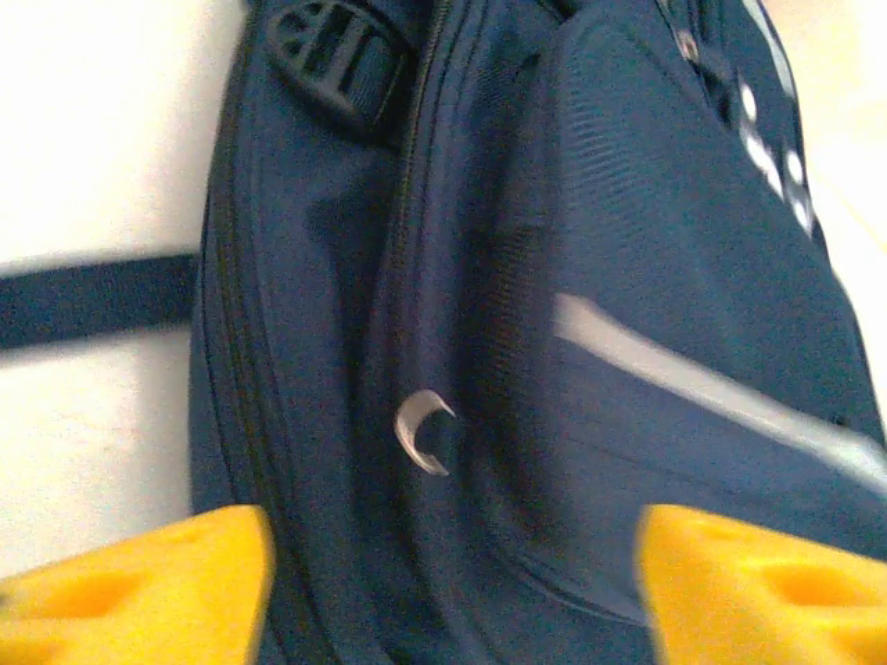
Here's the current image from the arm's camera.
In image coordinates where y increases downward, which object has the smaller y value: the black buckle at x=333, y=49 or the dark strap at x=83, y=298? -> the black buckle
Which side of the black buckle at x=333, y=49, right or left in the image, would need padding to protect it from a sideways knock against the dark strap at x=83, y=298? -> left
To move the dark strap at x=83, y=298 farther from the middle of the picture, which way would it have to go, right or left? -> left
